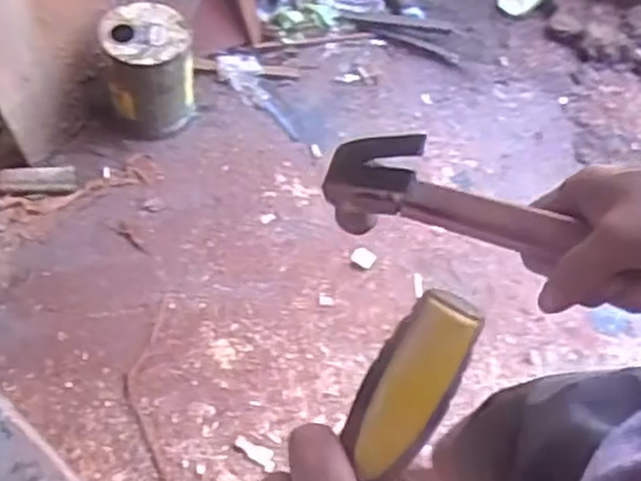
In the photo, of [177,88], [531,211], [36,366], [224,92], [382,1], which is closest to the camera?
[531,211]

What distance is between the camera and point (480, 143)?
168.7 centimetres

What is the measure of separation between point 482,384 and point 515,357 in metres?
0.079

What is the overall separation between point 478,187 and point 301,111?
40.1 centimetres

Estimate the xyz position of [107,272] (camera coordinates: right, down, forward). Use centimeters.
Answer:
(-39.6, 5.8, 140.8)

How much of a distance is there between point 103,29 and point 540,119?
93.5 centimetres

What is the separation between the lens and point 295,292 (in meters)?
1.420

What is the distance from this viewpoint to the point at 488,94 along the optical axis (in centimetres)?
175.3

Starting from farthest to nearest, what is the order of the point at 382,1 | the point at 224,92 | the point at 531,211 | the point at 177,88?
the point at 382,1 > the point at 224,92 > the point at 177,88 > the point at 531,211

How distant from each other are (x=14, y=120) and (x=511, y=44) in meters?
1.095

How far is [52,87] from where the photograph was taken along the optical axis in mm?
1475

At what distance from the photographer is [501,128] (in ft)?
5.613

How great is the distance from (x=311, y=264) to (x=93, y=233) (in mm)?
417

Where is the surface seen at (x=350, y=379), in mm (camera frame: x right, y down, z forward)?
(53, 242, 1342)

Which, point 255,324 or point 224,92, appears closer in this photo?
point 255,324

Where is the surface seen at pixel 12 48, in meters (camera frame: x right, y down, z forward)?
(-0.550, -0.344, 1.363)

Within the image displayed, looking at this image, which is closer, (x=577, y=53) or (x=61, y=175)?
(x=61, y=175)

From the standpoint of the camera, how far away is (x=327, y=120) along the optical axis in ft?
5.435

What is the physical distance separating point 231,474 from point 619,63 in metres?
1.230

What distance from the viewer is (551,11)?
6.074 ft

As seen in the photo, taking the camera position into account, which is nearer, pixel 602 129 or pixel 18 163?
pixel 18 163

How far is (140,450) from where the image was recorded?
1241 millimetres

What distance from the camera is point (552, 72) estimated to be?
1.784 metres
